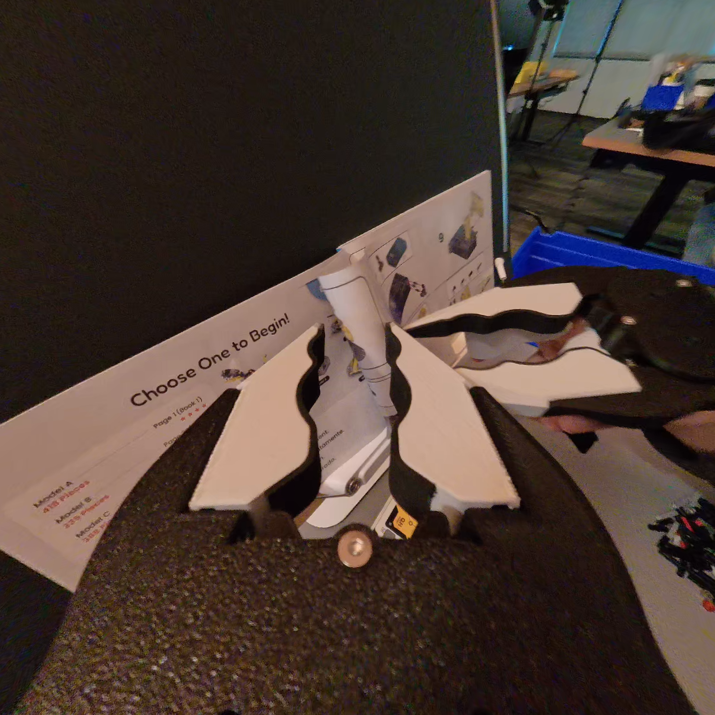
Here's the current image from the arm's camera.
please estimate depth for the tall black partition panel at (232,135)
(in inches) It's 4.9in away.
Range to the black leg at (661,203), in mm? Roughly 1281mm from the viewpoint.
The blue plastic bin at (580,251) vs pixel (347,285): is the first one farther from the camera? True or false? true
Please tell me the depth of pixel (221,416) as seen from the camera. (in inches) Somewhere near 3.3in.
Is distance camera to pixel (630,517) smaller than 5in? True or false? false
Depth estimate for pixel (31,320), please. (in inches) The camera is 3.8in from pixel (31,320).
